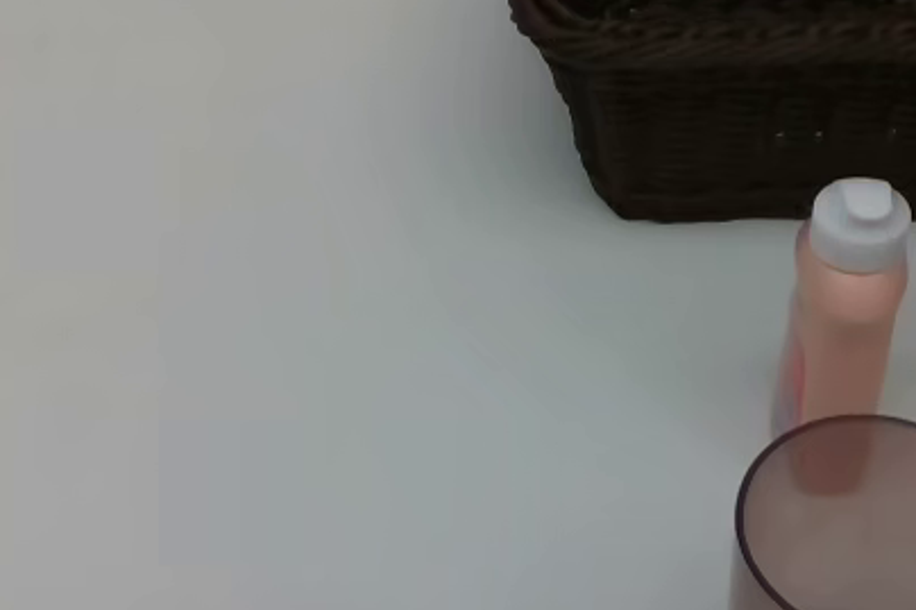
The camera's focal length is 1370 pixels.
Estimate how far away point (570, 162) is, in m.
0.576
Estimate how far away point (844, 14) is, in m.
0.643
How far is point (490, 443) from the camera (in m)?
0.480
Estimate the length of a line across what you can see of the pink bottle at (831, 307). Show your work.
Actual size ≈ 3.2 cm
Endpoints: (793, 302), (894, 316)
Size in the image = √((894 - 793)² + (316 - 302)²) = 102 px
